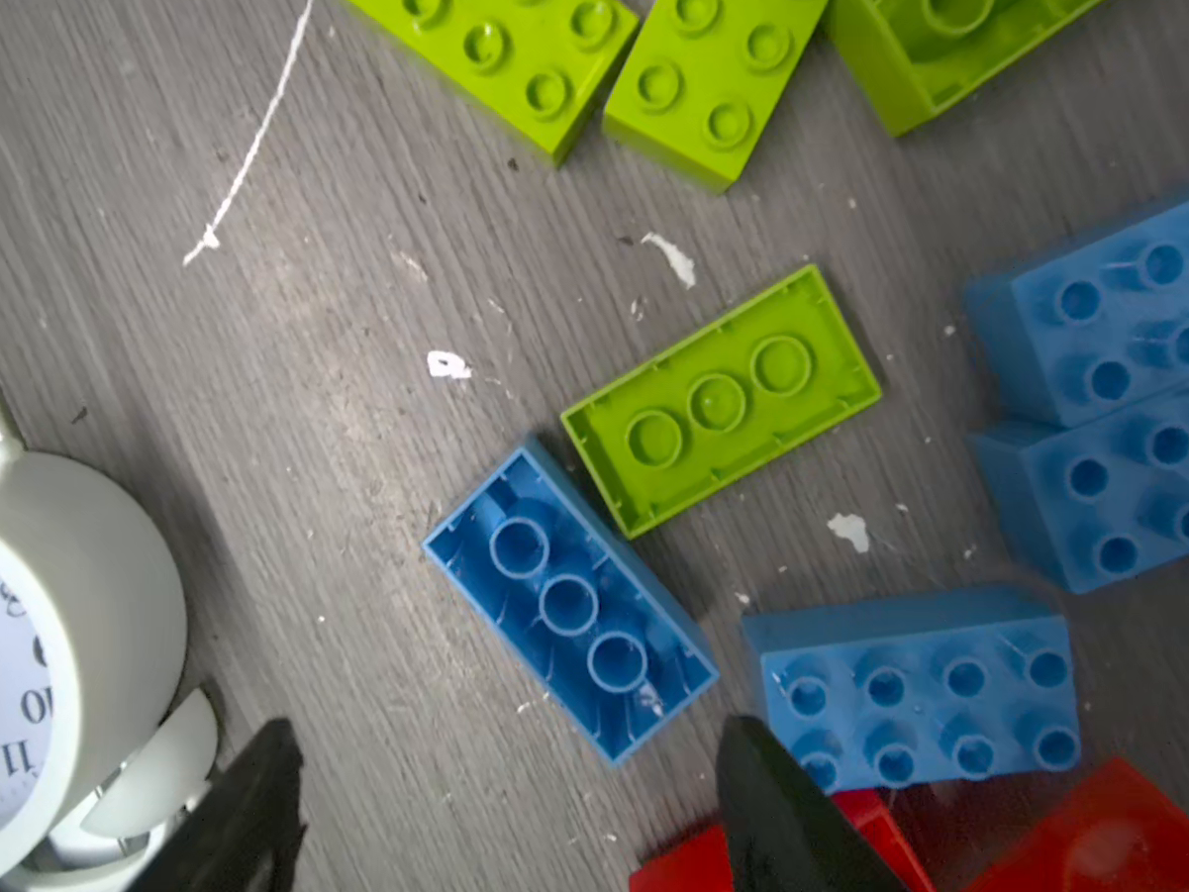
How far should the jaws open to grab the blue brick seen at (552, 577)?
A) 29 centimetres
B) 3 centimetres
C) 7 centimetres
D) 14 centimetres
B)
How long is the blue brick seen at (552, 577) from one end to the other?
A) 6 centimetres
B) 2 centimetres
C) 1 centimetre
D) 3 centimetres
A)
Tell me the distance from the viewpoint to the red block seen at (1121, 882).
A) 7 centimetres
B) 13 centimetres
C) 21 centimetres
B)
